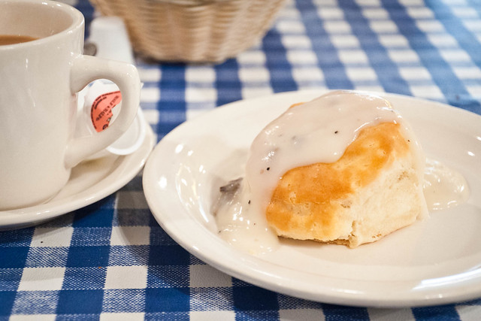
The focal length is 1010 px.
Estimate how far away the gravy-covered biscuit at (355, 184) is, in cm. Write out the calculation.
Endpoints: (270, 228), (415, 147)
True span ≈ 8.0 cm
Span in the image = √((415 - 270)² + (228 - 147)²) = 166 px
Depth = focal length × true span / span in the image = 1010 × 8.0 / 166 = 48.7 cm
